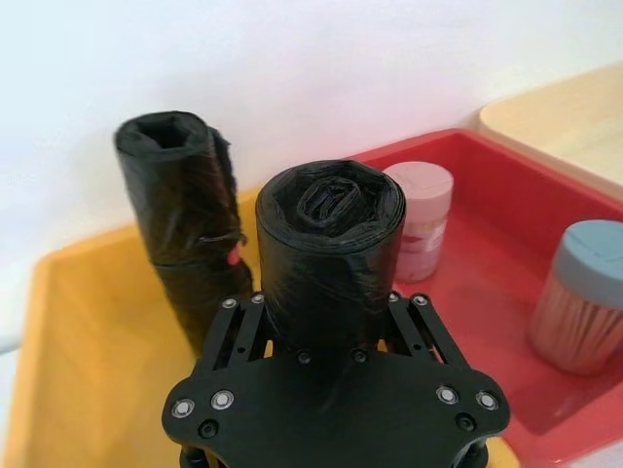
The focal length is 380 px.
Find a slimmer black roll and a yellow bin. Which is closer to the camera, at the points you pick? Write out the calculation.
Slimmer black roll: at (343, 272), depth ≈ 10.9 cm
Yellow bin: at (104, 356), depth ≈ 26.2 cm
Comparison: 10.9 < 26.2
Answer: slimmer black roll
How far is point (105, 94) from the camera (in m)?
0.221
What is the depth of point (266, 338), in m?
0.146
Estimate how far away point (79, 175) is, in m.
0.237
